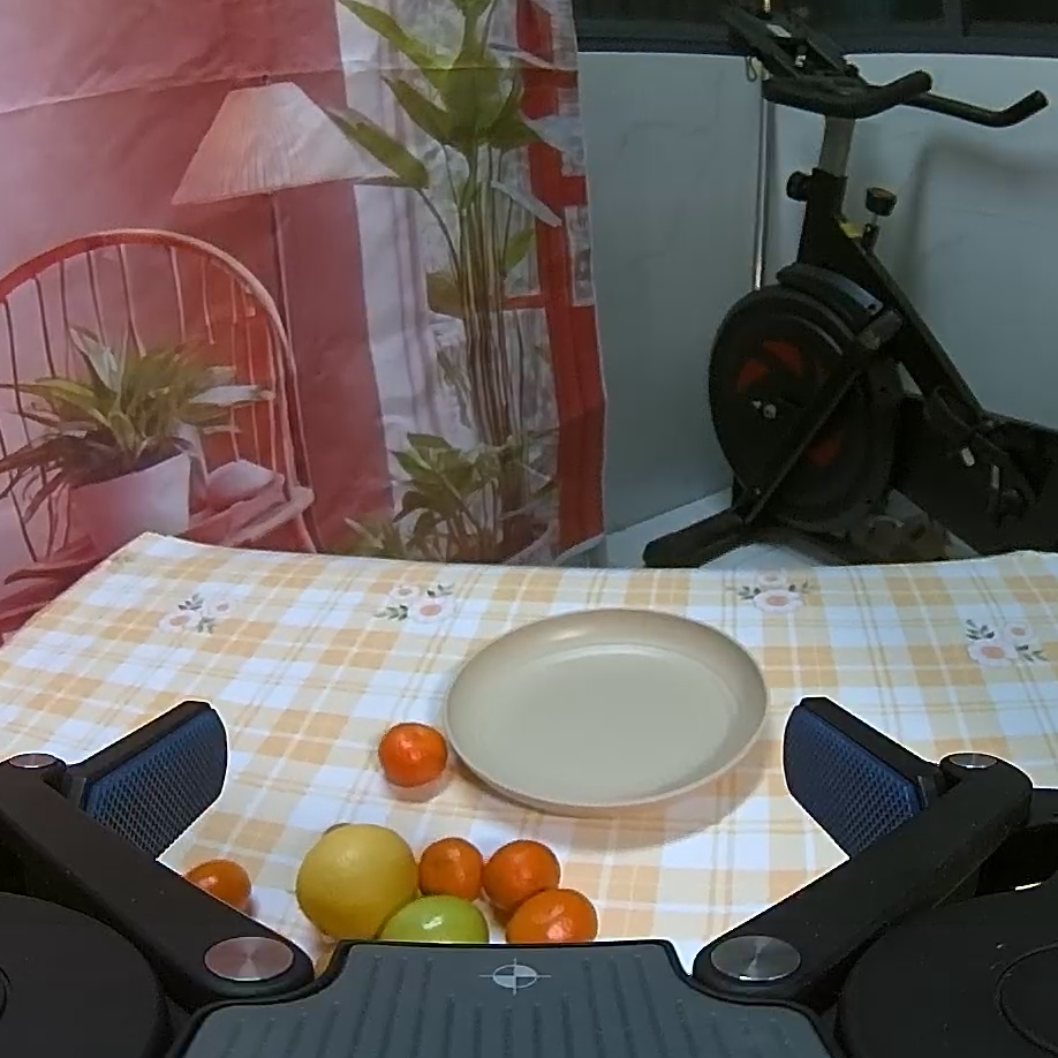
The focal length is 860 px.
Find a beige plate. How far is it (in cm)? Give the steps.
Pixel: (609, 711)
Endpoints: (447, 739), (763, 680)
Apparent span = √((763 − 447)² + (739 − 680)²) = 321 px
Actual span ≈ 19.8 cm
Distance = focal length × actual span ÷ apparent span = 860 × 19.8 ÷ 321 = 53.0 cm
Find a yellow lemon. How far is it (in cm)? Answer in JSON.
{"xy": [357, 878], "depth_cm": 36.9}
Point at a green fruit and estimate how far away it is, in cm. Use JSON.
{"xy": [436, 919], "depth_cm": 35.0}
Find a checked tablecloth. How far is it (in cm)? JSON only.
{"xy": [315, 657], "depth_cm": 62.2}
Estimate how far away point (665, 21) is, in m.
1.681
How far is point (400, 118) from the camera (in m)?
0.955
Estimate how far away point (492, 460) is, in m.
1.198
